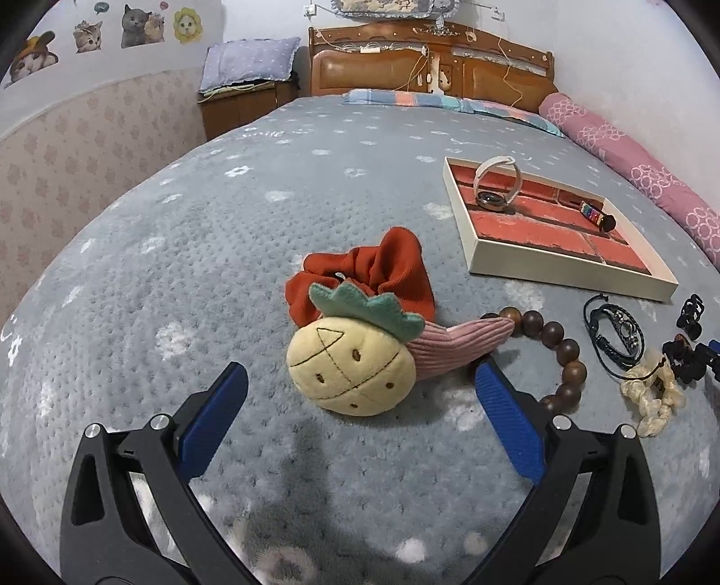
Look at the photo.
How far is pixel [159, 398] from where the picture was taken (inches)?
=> about 5 inches
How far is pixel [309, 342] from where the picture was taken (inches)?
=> about 5 inches
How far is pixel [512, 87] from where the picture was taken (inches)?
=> about 51 inches
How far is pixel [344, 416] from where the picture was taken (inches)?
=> about 5 inches
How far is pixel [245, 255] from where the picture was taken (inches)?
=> about 9 inches
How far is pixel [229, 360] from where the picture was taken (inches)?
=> about 6 inches
